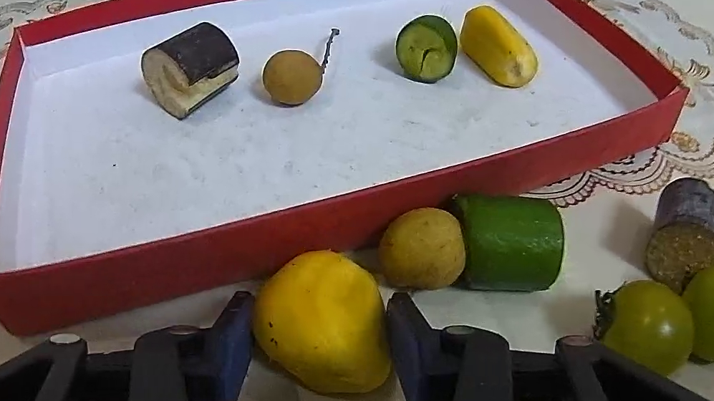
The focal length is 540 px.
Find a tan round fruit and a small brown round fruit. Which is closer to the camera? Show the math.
Tan round fruit: pixel (423, 248), depth ≈ 17.0 cm
Small brown round fruit: pixel (292, 78), depth ≈ 24.5 cm
Depths: 17.0 < 24.5
Closer: tan round fruit
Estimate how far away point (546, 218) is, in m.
0.170
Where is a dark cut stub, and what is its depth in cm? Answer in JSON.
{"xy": [688, 241], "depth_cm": 16.6}
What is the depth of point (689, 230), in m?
0.165
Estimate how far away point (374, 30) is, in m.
0.313
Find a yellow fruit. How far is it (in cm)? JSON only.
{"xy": [323, 320], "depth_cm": 13.4}
